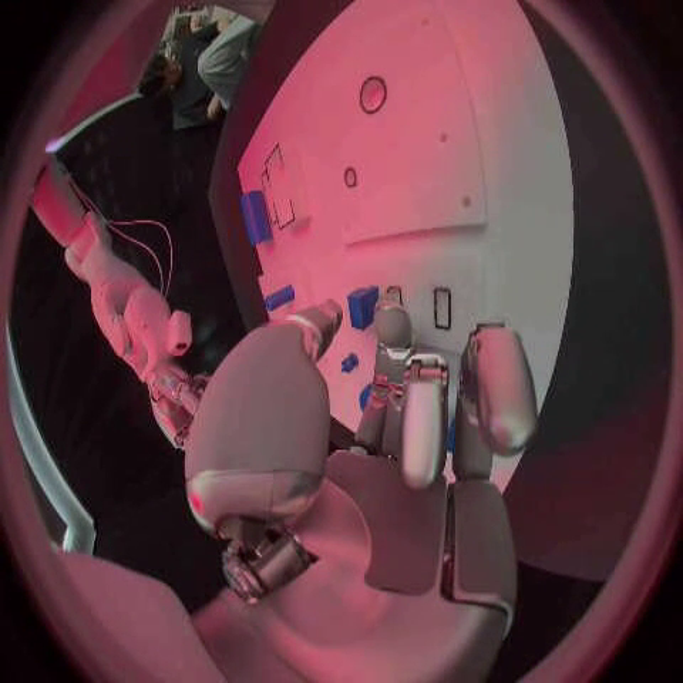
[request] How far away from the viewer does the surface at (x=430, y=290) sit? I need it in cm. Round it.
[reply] About 12 cm.
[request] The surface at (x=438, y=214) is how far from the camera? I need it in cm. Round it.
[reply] Looks like 10 cm.
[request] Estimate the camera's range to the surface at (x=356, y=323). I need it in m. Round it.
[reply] About 0.14 m from the camera.
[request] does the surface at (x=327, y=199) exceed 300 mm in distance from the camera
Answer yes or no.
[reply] no
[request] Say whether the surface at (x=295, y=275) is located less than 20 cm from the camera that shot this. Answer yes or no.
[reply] no
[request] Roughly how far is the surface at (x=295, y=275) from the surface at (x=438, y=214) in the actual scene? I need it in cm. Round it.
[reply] Just about 19 cm.
